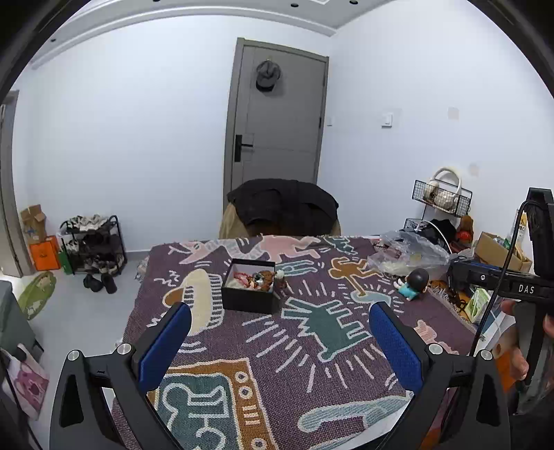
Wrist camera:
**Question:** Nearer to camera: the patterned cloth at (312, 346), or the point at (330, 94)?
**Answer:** patterned cloth at (312, 346)

